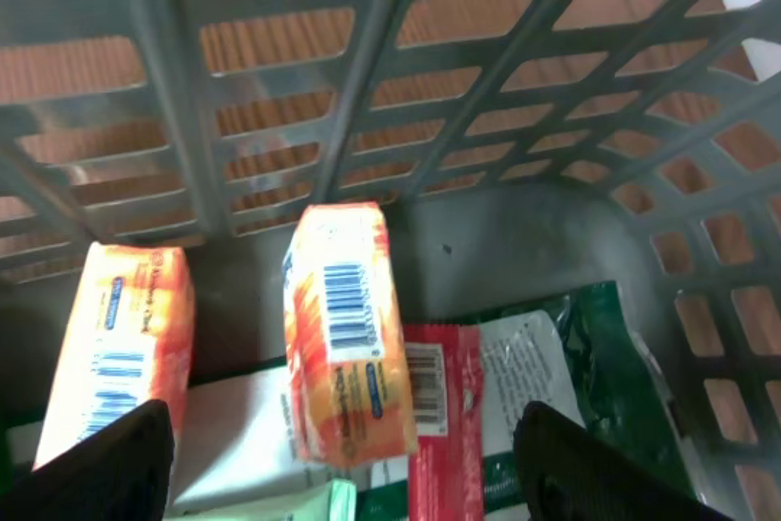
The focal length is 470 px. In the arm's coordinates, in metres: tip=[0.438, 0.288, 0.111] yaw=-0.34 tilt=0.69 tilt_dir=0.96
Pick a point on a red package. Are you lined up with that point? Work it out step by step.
Red package: at (441, 346)
Where the gripper would land if lowered vertically: (310, 409)
Offset right in the picture ≈ 0.056 m
Offset up in the picture ≈ 0.019 m
Picture right, in the arm's axes = (cos(yaw), sin(yaw)) = (cos(-0.34), sin(-0.34)) = (0.943, -0.333)
Picture up, in the arm's axes = (-sin(yaw), cos(yaw)) = (0.333, 0.943)
Move = offset right × picture right + offset up × picture up = 0.056 × (0.943, -0.333) + 0.019 × (0.333, 0.943) = (0.059, -0.001) m
New position = tip + move = (0.438, 0.288) + (0.059, -0.001) = (0.497, 0.287) m
Length of the move = √(0.059² + (-0.001)²) = 0.059 m
Lined up (within 0.02 m)? 0.059 ≥ 0.02, so no
